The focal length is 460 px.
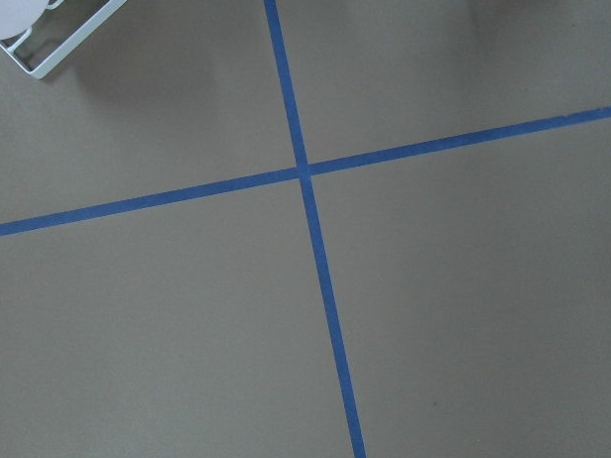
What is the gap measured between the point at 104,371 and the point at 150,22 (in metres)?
0.297

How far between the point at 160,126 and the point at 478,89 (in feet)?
0.896

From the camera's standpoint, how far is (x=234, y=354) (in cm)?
39.2

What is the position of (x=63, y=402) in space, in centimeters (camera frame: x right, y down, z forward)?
(-20.4, 14.7, 38.9)

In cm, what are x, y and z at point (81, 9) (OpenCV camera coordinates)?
(-18.7, -18.3, 38.4)

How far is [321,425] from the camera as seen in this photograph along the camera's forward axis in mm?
394

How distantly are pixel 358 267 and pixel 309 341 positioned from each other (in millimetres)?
76

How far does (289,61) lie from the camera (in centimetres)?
39.2

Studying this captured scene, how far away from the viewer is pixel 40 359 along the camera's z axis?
1.273ft

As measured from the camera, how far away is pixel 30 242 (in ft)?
1.269

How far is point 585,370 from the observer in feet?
1.312

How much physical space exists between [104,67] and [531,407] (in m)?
0.466

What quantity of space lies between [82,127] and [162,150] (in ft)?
0.225

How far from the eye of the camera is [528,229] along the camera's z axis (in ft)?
1.306

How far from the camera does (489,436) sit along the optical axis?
0.398m

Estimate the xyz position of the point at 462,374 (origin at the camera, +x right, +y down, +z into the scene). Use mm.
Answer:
(136, 125, 397)

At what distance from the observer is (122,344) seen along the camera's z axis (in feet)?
1.279

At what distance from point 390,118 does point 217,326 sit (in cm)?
23.0
